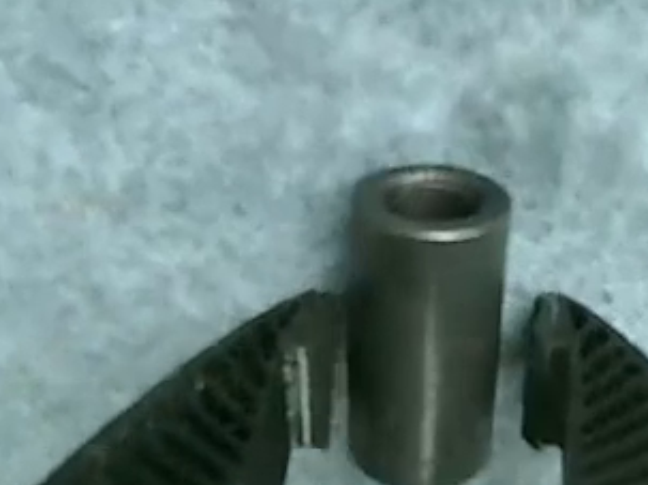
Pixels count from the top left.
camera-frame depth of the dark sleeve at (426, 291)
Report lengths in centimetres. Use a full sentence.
The camera sees the dark sleeve at (426, 291) at a depth of 10.2 centimetres.
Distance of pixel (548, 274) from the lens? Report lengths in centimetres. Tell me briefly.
The distance between the lens and pixel (548, 274) is 11.6 centimetres.
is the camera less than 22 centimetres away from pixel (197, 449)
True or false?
true
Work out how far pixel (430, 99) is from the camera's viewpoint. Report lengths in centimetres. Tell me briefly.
Pixel (430, 99) is at a depth of 10.8 centimetres.
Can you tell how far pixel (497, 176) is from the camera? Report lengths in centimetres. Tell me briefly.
The camera is separated from pixel (497, 176) by 11.1 centimetres.
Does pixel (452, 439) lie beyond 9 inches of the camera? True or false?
false
